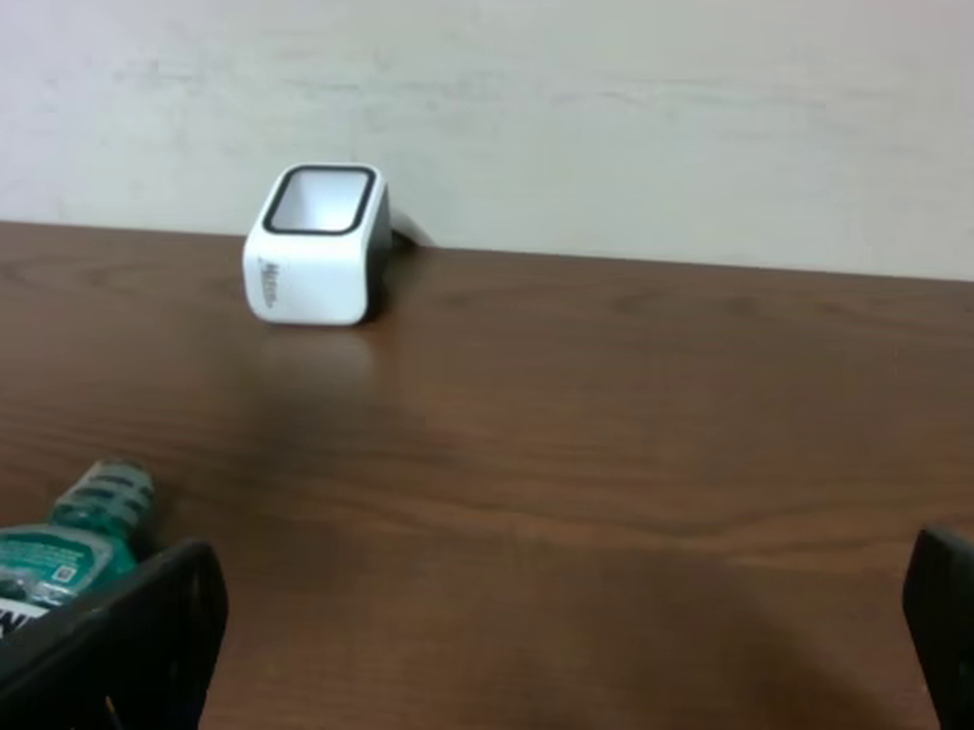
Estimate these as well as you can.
From fingertips to the Listerine bottle, what's the distance? No need to be exact. Spell it out.
Twenty-five centimetres.

